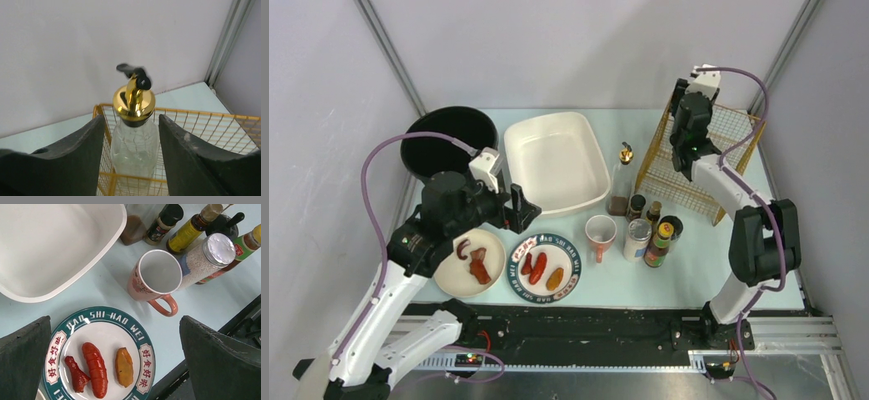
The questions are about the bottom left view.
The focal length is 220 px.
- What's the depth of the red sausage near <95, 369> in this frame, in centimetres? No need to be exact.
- 37 centimetres
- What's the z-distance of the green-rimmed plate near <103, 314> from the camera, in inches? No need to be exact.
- 16 inches
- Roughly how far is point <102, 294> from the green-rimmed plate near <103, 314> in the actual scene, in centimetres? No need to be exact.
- 5 centimetres
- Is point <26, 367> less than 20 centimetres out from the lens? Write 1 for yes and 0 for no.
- 1
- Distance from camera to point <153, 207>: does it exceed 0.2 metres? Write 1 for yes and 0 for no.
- 1
